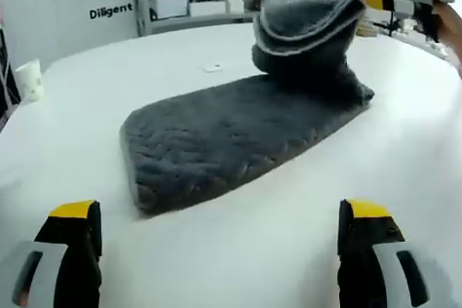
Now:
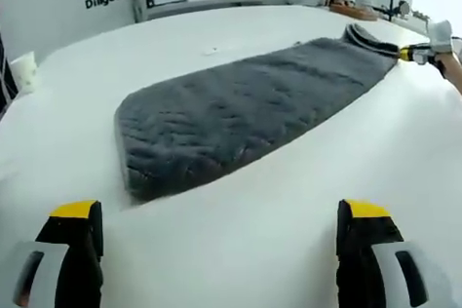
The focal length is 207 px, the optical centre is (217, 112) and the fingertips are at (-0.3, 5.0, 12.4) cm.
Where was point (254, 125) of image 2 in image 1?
[258, 142]
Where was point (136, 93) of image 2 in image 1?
[142, 109]
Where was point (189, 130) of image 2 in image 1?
[194, 147]
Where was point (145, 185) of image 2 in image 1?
[153, 201]
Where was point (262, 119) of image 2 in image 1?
[265, 137]
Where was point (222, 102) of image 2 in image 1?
[227, 121]
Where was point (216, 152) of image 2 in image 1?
[221, 169]
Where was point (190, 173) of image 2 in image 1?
[196, 190]
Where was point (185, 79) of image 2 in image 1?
[191, 97]
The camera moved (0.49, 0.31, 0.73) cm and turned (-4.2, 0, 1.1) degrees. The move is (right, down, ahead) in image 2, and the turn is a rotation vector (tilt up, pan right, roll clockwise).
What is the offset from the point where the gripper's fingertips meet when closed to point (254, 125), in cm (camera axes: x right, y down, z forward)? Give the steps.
Match in image 1: (258, 142)
Lens distortion: small
Corrected for the turn = (258, 142) rotated by (4.2, 0, -1.1) degrees = (258, 126)
Disparity in x = 258 - 254 = 4 px, too small to triangulate
Estimated depth: about 19.2 cm
Right of the camera = (x - centre x) * depth / focal length = (254 - 217) * 19.2 / 207 = 3.4 cm
Down from the camera = (y - centre y) * depth / focal length = (125 - 112) * 19.2 / 207 = 1.2 cm
Offset = (right, down, depth) - fingertips = (3.4, 1.2, 19.2) - (-0.3, 5.0, 12.4) = (3.7, -3.8, 6.8) cm
Between the fingers? no
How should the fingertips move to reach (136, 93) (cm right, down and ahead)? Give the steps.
Match in image 1: (142, 109)
Lens distortion: small
Corrected for the turn = (142, 109) rotated by (4.2, 0, -1.1) degrees = (142, 95)
Disparity in x = 142 - 136 = 6 px, too small to triangulate
Estimated depth: about 25.4 cm
Right of the camera: about -10.6 cm
Down from the camera: about -2.5 cm
Offset = (right, down, depth) - fingertips = (-10.6, -2.5, 25.4) - (-0.3, 5.0, 12.4) = (-10.3, -7.5, 13.0) cm
Between the fingers? no
